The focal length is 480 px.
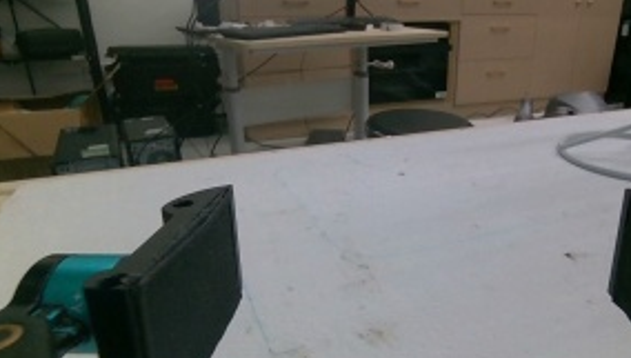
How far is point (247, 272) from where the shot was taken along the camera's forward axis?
269 millimetres

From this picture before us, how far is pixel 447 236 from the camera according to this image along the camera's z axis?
30.3 cm

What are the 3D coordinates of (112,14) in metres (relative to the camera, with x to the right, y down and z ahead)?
(-1.139, -0.932, 2.926)

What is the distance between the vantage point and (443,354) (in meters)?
0.197

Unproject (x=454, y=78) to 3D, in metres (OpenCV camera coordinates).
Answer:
(0.770, -0.552, 2.603)

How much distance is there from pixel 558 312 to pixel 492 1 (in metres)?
2.643

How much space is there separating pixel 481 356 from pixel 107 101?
2.589 metres

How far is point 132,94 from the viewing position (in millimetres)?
2423

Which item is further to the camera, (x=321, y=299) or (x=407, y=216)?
(x=407, y=216)

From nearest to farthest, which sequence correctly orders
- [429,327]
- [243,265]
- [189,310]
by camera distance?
1. [189,310]
2. [429,327]
3. [243,265]

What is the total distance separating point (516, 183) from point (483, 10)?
2.423 metres

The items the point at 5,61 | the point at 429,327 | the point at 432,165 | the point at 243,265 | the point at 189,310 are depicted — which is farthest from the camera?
the point at 5,61

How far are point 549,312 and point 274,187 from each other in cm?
23.4

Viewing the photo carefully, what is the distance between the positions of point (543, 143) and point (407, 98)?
85.74 inches

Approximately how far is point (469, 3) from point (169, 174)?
2442 mm

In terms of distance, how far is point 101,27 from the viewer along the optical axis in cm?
293.6

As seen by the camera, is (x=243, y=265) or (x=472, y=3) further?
(x=472, y=3)

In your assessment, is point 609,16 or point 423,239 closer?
point 423,239

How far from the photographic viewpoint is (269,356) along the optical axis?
203 millimetres

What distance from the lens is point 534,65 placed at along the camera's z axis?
270.5 cm

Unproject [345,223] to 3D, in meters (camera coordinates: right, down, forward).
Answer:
(0.021, 0.030, 0.327)

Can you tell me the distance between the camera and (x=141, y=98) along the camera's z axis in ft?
7.968

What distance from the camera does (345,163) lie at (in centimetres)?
45.1
